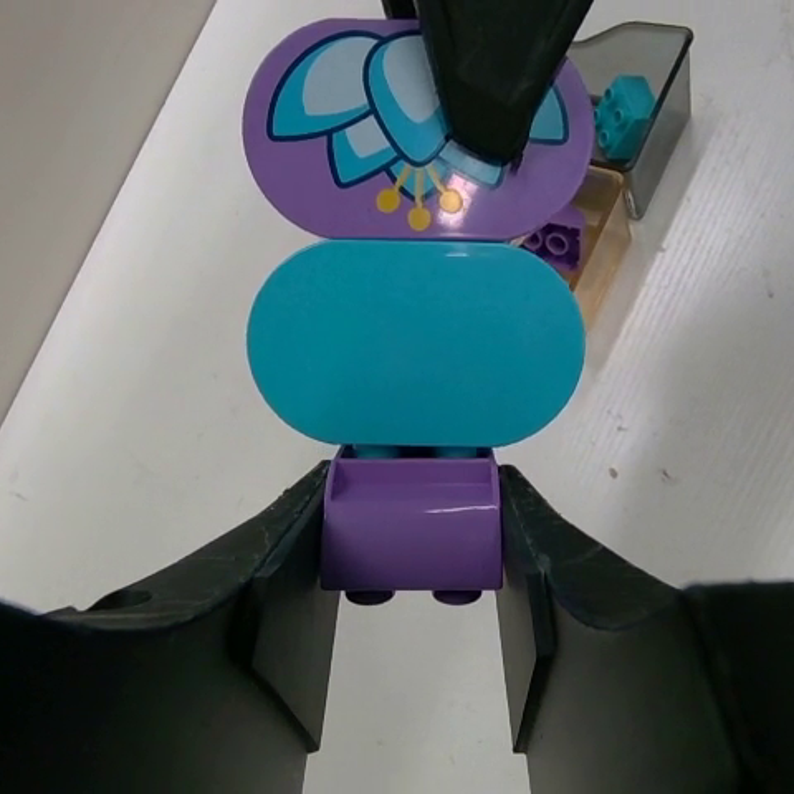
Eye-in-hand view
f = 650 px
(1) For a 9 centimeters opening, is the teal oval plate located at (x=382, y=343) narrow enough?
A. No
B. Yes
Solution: B.
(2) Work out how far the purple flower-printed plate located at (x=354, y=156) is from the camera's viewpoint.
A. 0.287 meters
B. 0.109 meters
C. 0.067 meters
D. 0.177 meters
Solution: B.
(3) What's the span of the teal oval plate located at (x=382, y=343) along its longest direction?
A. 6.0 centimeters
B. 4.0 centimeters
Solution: A.
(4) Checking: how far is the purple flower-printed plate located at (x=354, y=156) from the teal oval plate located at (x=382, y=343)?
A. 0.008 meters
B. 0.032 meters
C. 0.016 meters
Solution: B.
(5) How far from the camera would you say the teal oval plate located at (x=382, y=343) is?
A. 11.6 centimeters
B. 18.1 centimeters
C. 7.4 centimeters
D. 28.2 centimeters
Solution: A.
